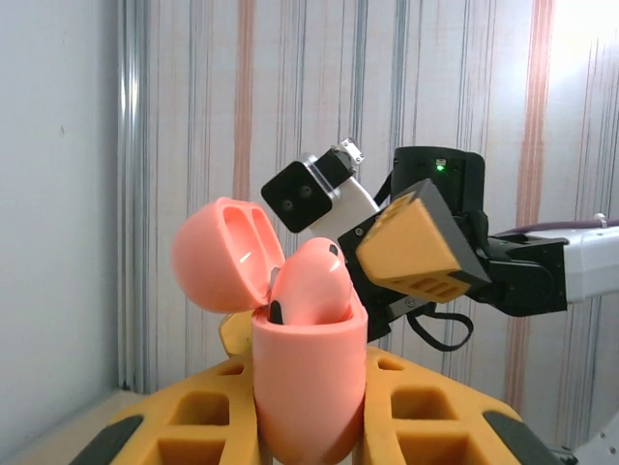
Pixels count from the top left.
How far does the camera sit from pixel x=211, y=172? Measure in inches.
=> 30.6
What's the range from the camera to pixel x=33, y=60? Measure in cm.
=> 64.6
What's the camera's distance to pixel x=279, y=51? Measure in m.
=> 0.732
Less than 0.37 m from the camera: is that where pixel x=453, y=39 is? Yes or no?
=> No.
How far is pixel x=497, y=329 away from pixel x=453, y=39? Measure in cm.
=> 51.8
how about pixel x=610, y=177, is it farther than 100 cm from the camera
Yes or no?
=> No.
